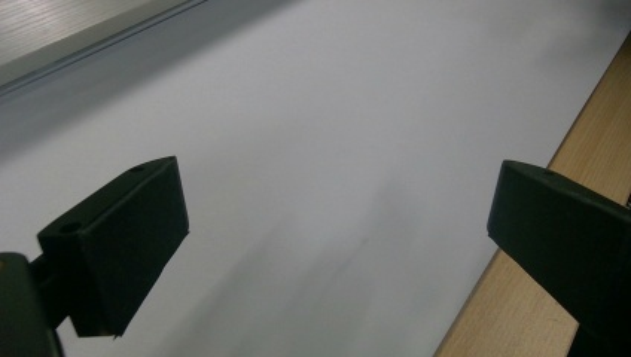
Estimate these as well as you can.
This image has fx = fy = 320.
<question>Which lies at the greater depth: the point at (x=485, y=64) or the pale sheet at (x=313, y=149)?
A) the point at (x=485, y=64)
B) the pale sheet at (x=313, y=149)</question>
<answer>A</answer>
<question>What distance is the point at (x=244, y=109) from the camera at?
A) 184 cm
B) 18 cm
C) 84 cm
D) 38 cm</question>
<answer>B</answer>
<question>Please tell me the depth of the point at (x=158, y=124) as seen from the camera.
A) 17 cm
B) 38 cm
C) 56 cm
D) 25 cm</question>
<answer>A</answer>
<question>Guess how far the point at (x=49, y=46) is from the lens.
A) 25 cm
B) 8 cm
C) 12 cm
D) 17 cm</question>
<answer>D</answer>
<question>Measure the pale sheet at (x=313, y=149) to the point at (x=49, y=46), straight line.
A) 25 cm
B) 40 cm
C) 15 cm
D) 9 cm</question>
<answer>C</answer>
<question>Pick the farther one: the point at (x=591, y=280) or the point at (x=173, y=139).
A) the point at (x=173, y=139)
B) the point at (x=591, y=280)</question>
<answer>A</answer>
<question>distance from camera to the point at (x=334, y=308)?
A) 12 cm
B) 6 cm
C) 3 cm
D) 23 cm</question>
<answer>A</answer>
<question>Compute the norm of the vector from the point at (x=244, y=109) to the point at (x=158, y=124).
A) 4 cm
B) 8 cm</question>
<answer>A</answer>
